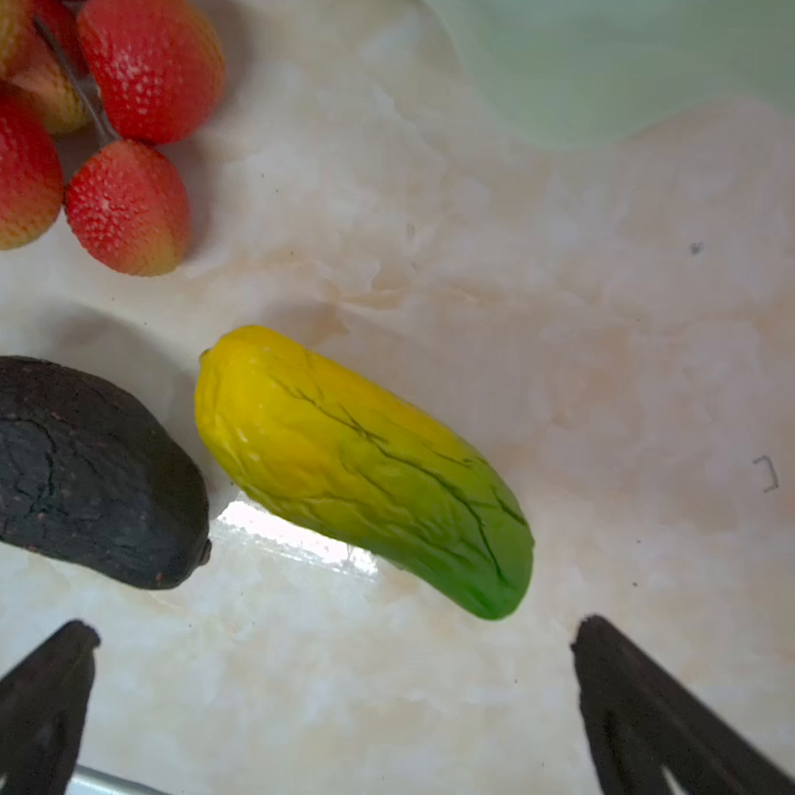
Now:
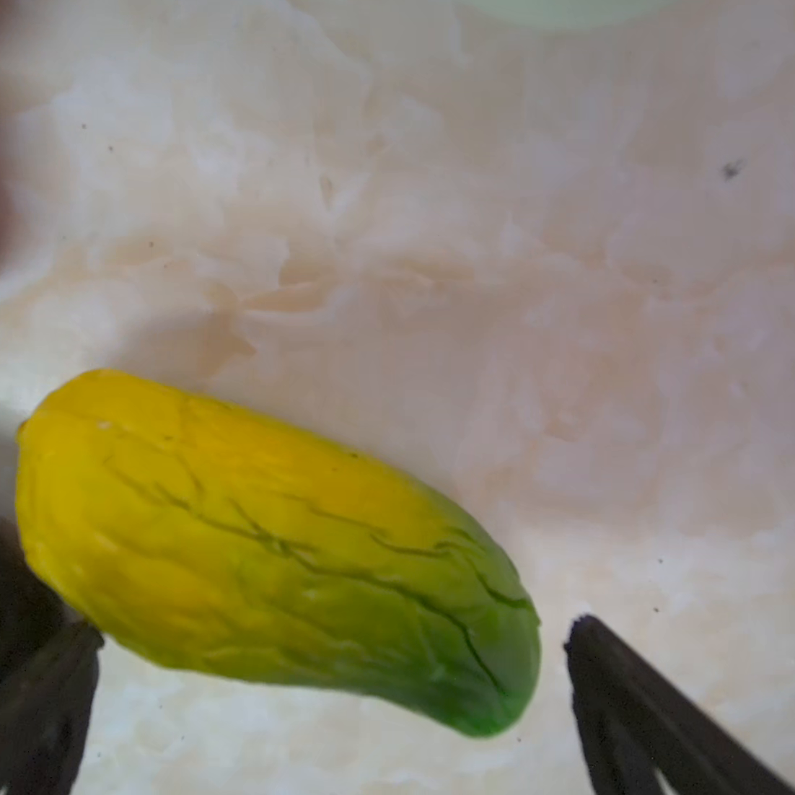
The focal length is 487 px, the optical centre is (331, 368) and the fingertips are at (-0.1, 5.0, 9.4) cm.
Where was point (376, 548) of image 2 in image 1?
[426, 450]
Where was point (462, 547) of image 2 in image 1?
[480, 465]
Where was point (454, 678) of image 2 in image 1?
[470, 555]
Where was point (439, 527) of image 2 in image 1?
[467, 453]
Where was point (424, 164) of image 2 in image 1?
[477, 221]
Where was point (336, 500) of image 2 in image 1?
[401, 419]
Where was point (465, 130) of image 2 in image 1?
[507, 203]
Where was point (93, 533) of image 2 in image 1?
[255, 410]
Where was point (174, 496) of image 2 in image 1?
[306, 395]
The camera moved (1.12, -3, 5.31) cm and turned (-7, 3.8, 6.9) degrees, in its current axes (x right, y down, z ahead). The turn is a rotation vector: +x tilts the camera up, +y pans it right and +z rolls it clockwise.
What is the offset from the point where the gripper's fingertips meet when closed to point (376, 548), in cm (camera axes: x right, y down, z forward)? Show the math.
Match in image 1: (426, 450)
Lens distortion: small
Corrected for the turn = (426, 450) rotated by (7, -3.8, -6.9) degrees = (397, 380)
Disparity in y = 380 - 548 = -168 px
Pixels from centre = 380 - 368 = 12 px
Depth = (focal length * move down - pixels from centre * move ahead) / disparity = (487 * (-3) - 12 * 5.31) / (-168) = (-1461 - 63.72) / (-168) = -1524.72 / (-168) = 9.1 cm
Right of the camera ~ 0.9 cm
Down from the camera ~ 3.1 cm
From the fingertips = (right, down, depth) - fingertips = (0.9, 3.1, 9.1) - (-0.1, 5.0, 9.4) = (1.0, -1.9, -0.3) cm
Would the fingertips close on that exact spot? no
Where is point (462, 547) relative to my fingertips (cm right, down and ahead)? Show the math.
Match in image 1: (480, 465)
Lens distortion: small
Corrected for the turn = (480, 465) rotated by (7, -3.8, -6.9) degrees = (450, 387)
Disparity in y = 387 - 547 = -160 px
Pixels from centre = 387 - 368 = 19 px
Depth = (focal length * move down - pixels from centre * move ahead) / disparity = (487 * (-3) - 19 * 5.31) / (-160) = (-1461 - 100.89) / (-160) = -1561.89 / (-160) = 9.8 cm
Right of the camera ~ 2.6 cm
Down from the camera ~ 3.4 cm
From the fingertips = (right, down, depth) - fingertips = (2.6, 3.4, 9.8) - (-0.1, 5.0, 9.4) = (2.7, -1.6, 0.4) cm
Would the fingertips close on that exact spot? maybe
